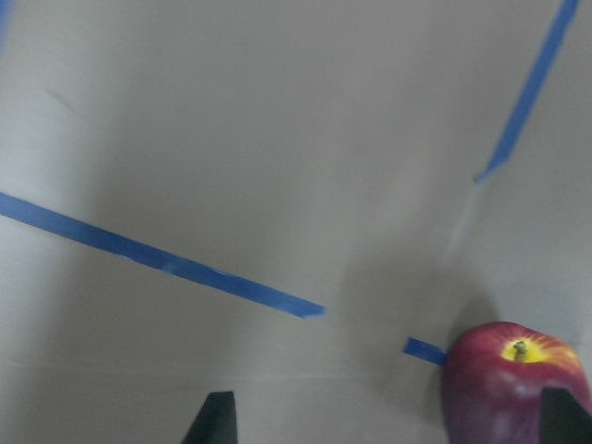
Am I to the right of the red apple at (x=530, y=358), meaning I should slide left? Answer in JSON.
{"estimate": false}

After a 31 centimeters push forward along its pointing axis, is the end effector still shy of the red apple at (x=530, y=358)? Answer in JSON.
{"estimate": false}

